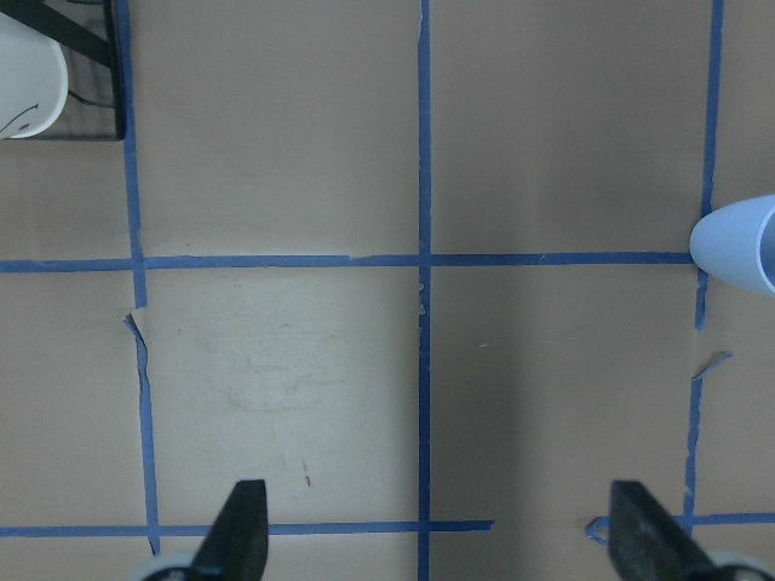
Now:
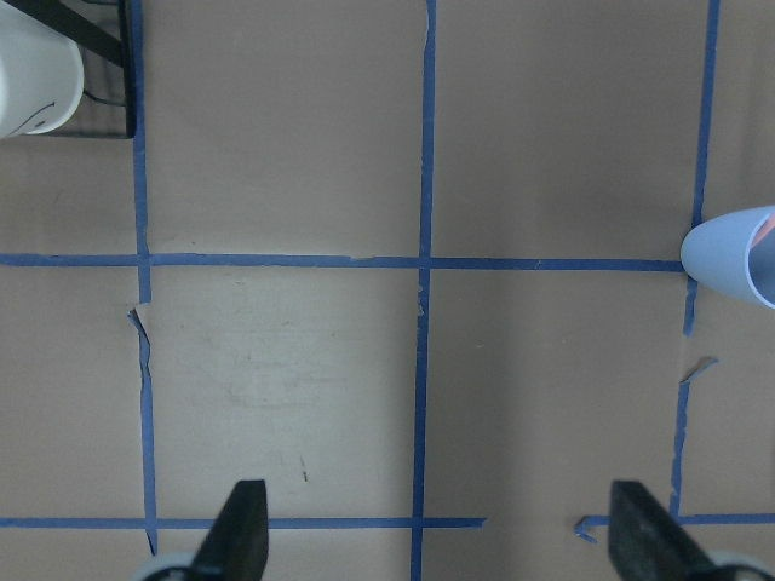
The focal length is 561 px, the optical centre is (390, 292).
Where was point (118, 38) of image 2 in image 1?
[104, 38]
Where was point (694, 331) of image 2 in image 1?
[706, 324]
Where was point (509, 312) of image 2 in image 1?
[513, 309]
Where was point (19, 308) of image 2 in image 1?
[14, 315]
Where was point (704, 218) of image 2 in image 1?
[713, 207]
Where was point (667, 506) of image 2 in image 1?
[680, 506]
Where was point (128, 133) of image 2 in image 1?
[118, 135]
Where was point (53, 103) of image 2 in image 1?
[36, 105]
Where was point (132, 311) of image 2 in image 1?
[128, 316]
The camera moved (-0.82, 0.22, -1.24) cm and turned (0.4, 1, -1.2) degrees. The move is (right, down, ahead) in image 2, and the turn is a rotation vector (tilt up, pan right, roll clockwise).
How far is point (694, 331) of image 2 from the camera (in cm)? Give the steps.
Same point in image 1: (706, 324)
Lens distortion: small
Corrected for the turn = (706, 324) rotated by (-0.4, -1, 1.2) degrees = (693, 334)
Shift in y = 334 - 331 = 3 px, too small to triangulate
Depth ≈ 50.6 cm
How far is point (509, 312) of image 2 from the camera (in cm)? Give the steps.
Same point in image 1: (513, 309)
Lens distortion: small
Corrected for the turn = (513, 309) rotated by (-0.4, -1, 1.2) degrees = (502, 315)
Shift in x = 502 - 509 = -7 px, too small to triangulate
Depth ≈ 49.8 cm
